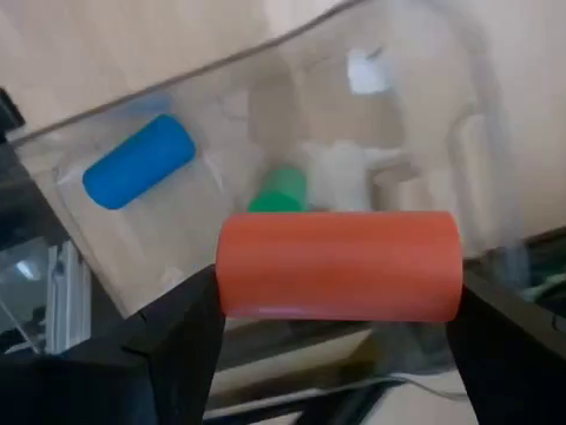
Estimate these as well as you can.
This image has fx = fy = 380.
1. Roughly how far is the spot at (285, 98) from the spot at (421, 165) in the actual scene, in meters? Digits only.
0.093
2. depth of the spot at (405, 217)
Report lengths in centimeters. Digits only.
9.3
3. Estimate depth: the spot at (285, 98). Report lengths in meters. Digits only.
0.230
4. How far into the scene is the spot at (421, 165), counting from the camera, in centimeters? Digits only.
23.6
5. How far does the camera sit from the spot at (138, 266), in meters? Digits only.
0.281
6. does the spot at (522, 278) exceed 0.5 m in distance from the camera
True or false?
False.
